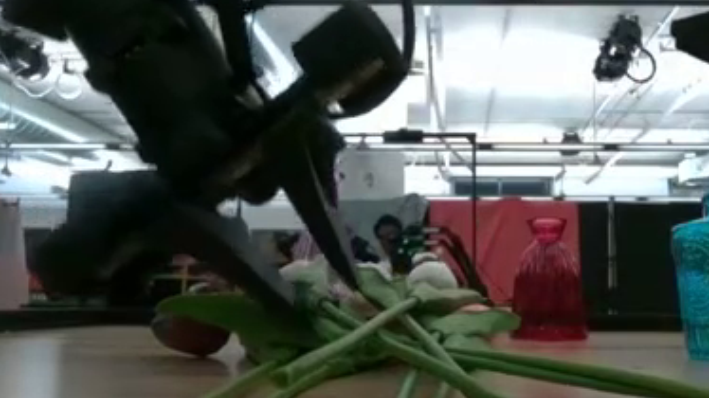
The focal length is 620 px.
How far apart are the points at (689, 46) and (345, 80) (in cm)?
34.6
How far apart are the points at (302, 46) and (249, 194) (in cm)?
12.1
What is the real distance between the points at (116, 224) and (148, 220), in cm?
2.5
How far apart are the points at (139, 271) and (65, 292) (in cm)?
5.0
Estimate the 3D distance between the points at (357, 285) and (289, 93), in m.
0.093
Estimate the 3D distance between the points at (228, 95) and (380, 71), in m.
0.080
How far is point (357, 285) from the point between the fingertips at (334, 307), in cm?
1.7
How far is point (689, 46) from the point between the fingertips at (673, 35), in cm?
2.2
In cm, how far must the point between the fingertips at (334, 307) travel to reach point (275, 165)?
6.8
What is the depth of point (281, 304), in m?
0.272
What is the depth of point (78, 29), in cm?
27.6
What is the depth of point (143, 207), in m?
0.269
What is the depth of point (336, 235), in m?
0.267
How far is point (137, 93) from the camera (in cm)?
26.7
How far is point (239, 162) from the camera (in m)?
0.284
